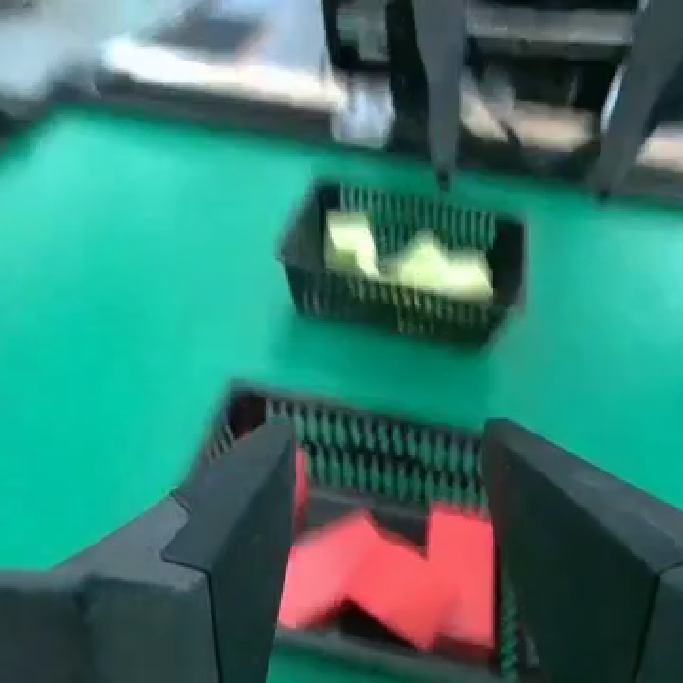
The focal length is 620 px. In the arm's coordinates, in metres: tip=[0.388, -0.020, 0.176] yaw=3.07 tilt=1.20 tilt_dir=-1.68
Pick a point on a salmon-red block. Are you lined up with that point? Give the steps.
Salmon-red block: pixel (399, 589)
Spot straight below the gripper: below the picture
Error right in the picture ≈ 0.036 m
Error up in the picture ≈ 0.062 m
Picture right, in the arm's axes = (cos(yaw), sin(yaw)) = (cos(3.07), sin(3.07)) = (-0.997, 0.072)
Picture up, in the arm's axes = (-sin(yaw), cos(yaw)) = (-0.072, -0.997)
Move = error right * picture right + error up * picture up = 0.036 * (-0.997, 0.072) + 0.062 * (-0.072, -0.997) = (-0.040, -0.059) m
Target = tip + move = (0.388, -0.020) + (-0.040, -0.059) = (0.348, -0.079) m
Distance to move = sqrt((-0.040)^2 + (-0.059)^2) = 0.071 m
Lined up (within 0.02 m)? 0.071 >= 0.02, so no
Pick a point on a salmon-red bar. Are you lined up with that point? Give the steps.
Salmon-red bar: pixel (460, 532)
Spot straight below the gripper: below the picture
Error right in the picture ≈ 0.068 m
Error up in the picture ≈ 0.095 m
Picture right, in the arm's axes = (cos(yaw), sin(yaw)) = (cos(3.07), sin(3.07)) = (-0.997, 0.072)
Picture up, in the arm's axes = (-sin(yaw), cos(yaw)) = (-0.072, -0.997)
Move = error right * picture right + error up * picture up = 0.068 * (-0.997, 0.072) + 0.095 * (-0.072, -0.997) = (-0.075, -0.090) m
Target = tip + move = (0.388, -0.020) + (-0.075, -0.090) = (0.313, -0.110) m
Distance to move = sqrt((-0.075)^2 + (-0.090)^2) = 0.117 m
Lined up (within 0.02 m)? 0.117 >= 0.02, so no
